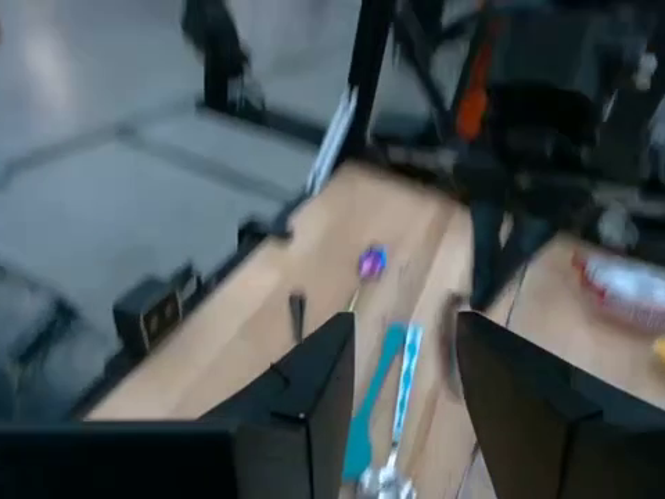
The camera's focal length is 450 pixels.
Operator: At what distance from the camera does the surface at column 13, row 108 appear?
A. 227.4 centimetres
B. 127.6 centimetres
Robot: A.
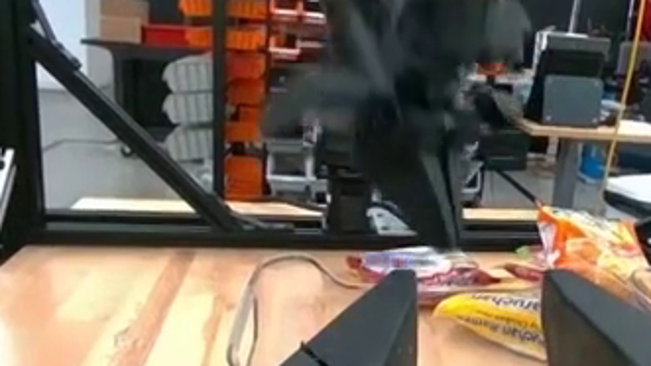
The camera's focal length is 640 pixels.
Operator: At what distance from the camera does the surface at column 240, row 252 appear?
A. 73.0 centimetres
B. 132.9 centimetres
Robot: A.
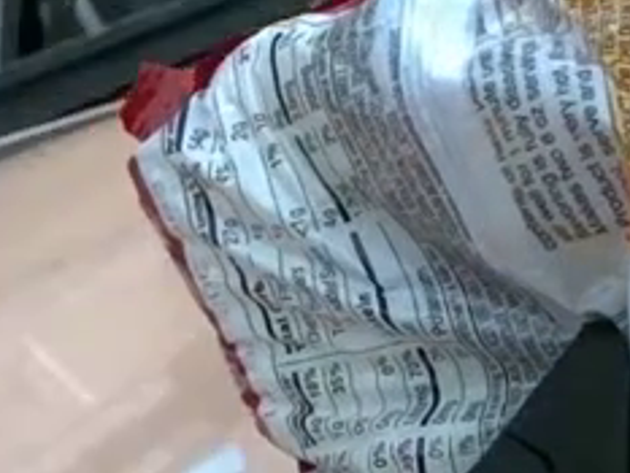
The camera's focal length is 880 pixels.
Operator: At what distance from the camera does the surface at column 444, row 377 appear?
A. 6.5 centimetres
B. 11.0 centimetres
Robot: B.
